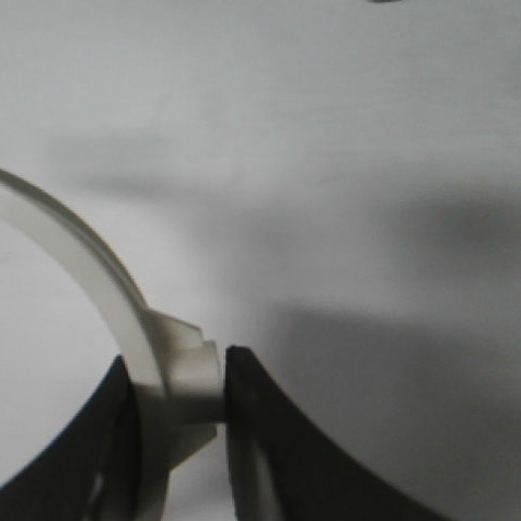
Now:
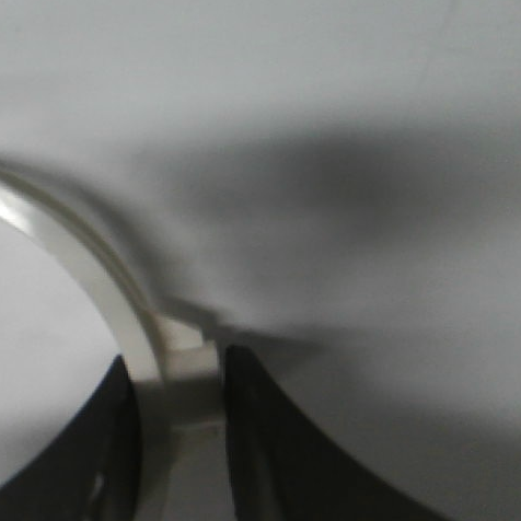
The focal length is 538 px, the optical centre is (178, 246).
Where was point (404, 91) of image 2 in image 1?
[149, 160]
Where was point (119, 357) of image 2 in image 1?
on the gripper
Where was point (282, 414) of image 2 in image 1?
on the gripper
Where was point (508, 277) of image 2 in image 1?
[205, 288]
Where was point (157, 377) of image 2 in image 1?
moved
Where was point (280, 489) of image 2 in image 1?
on the gripper
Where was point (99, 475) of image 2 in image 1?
on the gripper
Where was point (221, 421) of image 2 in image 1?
on the gripper
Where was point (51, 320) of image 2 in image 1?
out of view
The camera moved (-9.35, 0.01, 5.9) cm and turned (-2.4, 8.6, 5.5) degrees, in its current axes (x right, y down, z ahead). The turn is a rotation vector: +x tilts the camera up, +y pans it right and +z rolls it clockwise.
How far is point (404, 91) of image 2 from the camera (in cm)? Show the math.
In image 1: (149, 160)
Lens distortion: small
With the camera's turn undone = (149, 160) rotated by (2.4, -8.6, -5.5) degrees = (57, 142)
Shift in x = 57 - 404 = -347 px
Pixels from centre = 57 - 178 = -121 px
Depth = (focal length · move right - pixels from centre · move ahead) / shift = (538 · (-9.35) - (-121) · 5.9) / (-347) = (-5030.3 - (-713.9)) / (-347) = -4316.4 / (-347) = 12.4 cm
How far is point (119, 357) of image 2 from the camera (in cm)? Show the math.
In image 1: it moves with the camera, so can't triangulate
Depth by eye ≈ 11.0 cm
